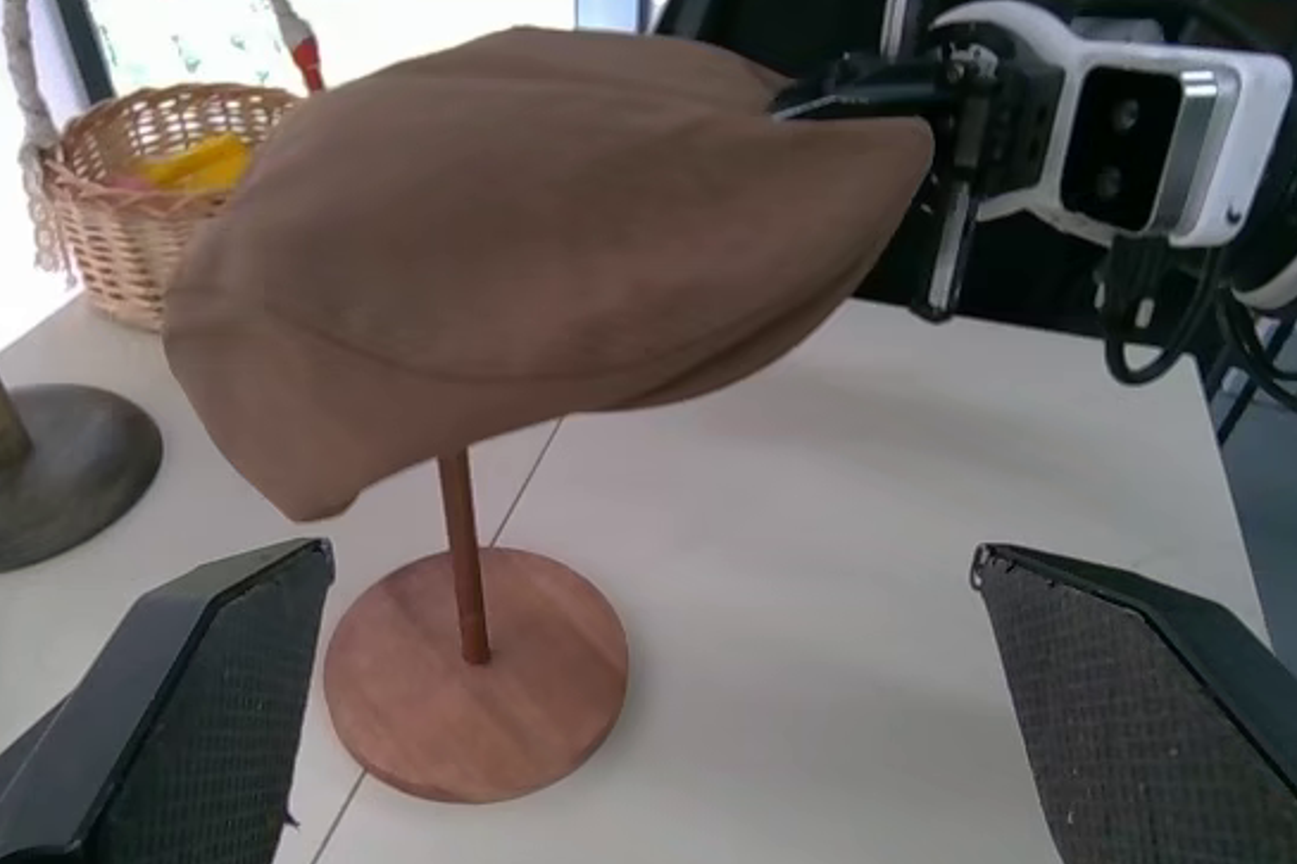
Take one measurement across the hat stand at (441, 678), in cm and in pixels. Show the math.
Physical size: about 13.1 cm
Opposite edges: (356, 759), (560, 565)
Apparent size = sqrt((560 - 356)^2 + (759 - 565)^2) = 282 px
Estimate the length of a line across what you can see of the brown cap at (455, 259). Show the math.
Physical size: about 19.6 cm
Opposite edges: (167, 353), (880, 122)
Apparent size = sqrt((880 - 167)^2 + (353 - 122)^2) = 749 px
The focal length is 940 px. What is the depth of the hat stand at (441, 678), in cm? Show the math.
Depth = focal length * physical size / apparent size = 940 * 13.1 / 282 = 43.7 cm
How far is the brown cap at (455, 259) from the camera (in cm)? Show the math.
Depth = focal length * physical size / apparent size = 940 * 19.6 / 749 = 24.6 cm
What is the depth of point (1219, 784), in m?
0.067
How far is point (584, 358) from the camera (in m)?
0.235
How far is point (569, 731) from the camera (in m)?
0.394
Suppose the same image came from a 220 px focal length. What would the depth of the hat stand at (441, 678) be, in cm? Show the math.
Depth = focal length * physical size / apparent size = 220 * 13.1 / 282 = 10.2 cm
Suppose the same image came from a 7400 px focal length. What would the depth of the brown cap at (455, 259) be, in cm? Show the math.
Depth = focal length * physical size / apparent size = 7400 * 19.6 / 749 = 193.6 cm
